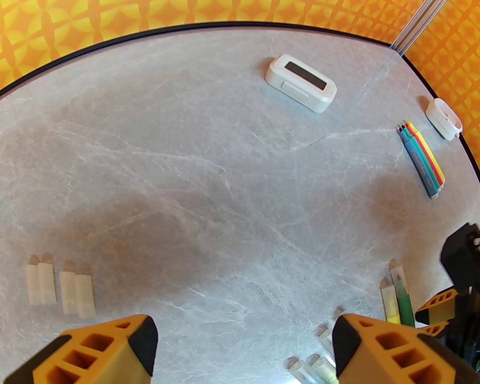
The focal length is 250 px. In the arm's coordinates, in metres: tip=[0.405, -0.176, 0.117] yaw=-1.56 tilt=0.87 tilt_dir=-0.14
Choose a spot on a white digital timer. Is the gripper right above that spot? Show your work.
White digital timer: pixel (289, 75)
Spot straight below the gripper: (202, 308)
Gap right in the image ≈ 0.090 m
Gap up in the image ≈ 0.252 m
Image right, in the arm's axes = (cos(yaw), sin(yaw)) = (cos(-1.56), sin(-1.56)) = (0.011, -1.000)
Image up, in the arm's axes = (-sin(yaw), cos(yaw)) = (1.000, 0.011)
Move = gap right · image right + gap up · image up = 0.090 · (0.011, -1.000) + 0.252 · (1.000, 0.011) = (0.253, -0.087) m
Target = tip + move = (0.405, -0.176) + (0.253, -0.087) = (0.658, -0.263) m
Length of the move = √(0.253² + (-0.087)²) = 0.268 m
Lined up (within 0.02 m)? 0.268 ≥ 0.02, so no
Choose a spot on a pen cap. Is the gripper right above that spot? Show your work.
Pen cap: pixel (389, 296)
Spot straight below the gripper: (202, 308)
Gap right in the image ≈ 0.197 m
Gap up in the image ≈ -0.007 m (measured in the arm's xy plane; from this camera angle, the point appears above the landing spot)
Image right, in the arm's axes = (cos(yaw), sin(yaw)) = (cos(-1.56), sin(-1.56)) = (0.011, -1.000)
Image up, in the arm's axes = (-sin(yaw), cos(yaw)) = (1.000, 0.011)
Move = gap right · image right + gap up · image up = 0.197 · (0.011, -1.000) + (-0.007) · (1.000, 0.011) = (-0.005, -0.197) m
Target = tip + move = (0.405, -0.176) + (-0.005, -0.197) = (0.400, -0.373) m
Length of the move = √((-0.005)² + (-0.197)²) = 0.197 m
Lined up (within 0.02 m)? 0.197 ≥ 0.02, so no
